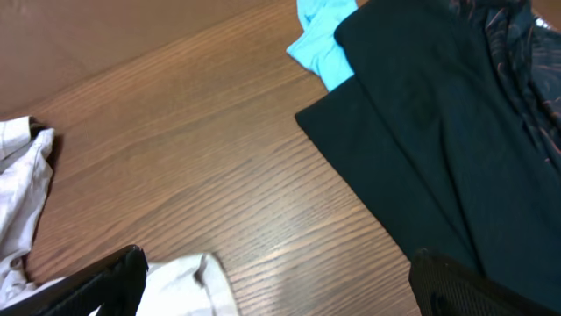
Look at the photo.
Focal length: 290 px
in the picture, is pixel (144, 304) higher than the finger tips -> No.
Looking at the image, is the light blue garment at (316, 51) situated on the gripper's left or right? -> I'm going with right.
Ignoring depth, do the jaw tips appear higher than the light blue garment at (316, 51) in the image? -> No.
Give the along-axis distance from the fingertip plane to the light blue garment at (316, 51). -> The light blue garment at (316, 51): 38.8 centimeters.
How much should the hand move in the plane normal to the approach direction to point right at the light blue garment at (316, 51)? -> Go 5.6 centimeters right and 3.8 centimeters up.
